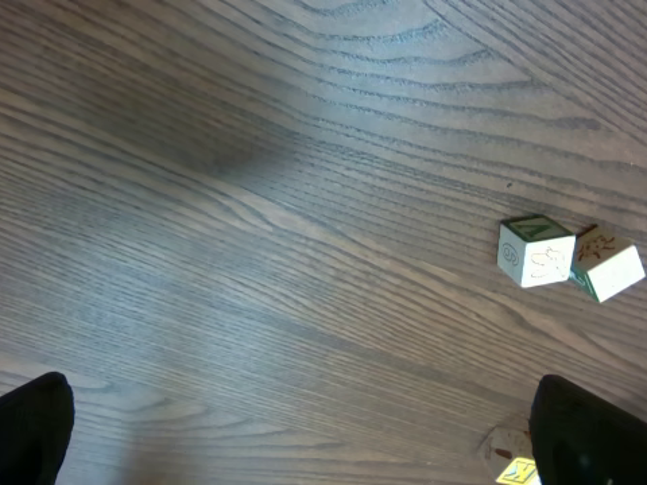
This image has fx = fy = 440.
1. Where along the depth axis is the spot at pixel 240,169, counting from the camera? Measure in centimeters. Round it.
23 cm.
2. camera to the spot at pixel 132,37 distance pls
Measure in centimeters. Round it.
20 cm.
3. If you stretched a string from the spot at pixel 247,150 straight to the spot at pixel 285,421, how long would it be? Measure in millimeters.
206 mm.
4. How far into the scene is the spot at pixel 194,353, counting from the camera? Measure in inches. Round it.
11 in.
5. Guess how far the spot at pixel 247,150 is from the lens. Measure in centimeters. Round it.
23 cm.
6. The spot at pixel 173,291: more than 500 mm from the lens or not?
Nope.
